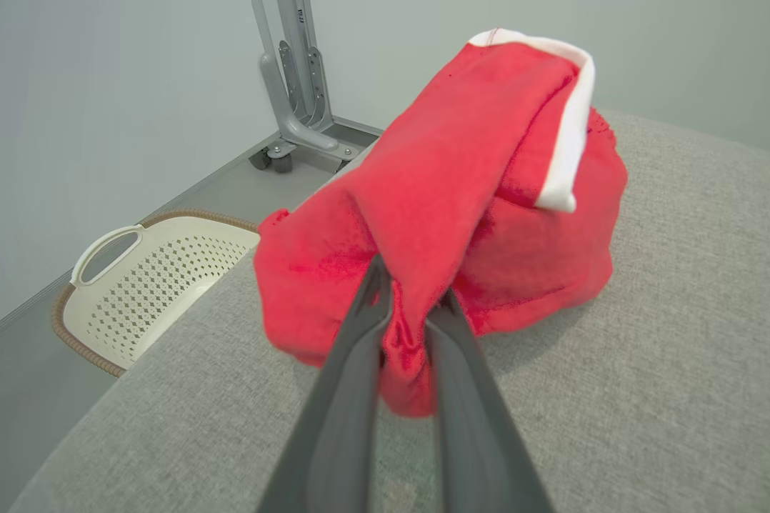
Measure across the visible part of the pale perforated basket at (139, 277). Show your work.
True size ≈ 26.9 cm
Edge pixels: (69, 345), (207, 212)
Apparent size = sqrt((207 - 69)^2 + (345 - 212)^2) = 192 px
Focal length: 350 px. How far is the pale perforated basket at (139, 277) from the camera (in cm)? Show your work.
Distance = focal length * true size / apparent size = 350 * 26.9 / 192 = 49.0 cm
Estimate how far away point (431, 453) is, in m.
0.13
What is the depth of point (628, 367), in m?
0.15
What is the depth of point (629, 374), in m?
0.14
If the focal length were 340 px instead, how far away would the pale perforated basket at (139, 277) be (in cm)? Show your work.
Distance = focal length * true size / apparent size = 340 * 26.9 / 192 = 47.6 cm
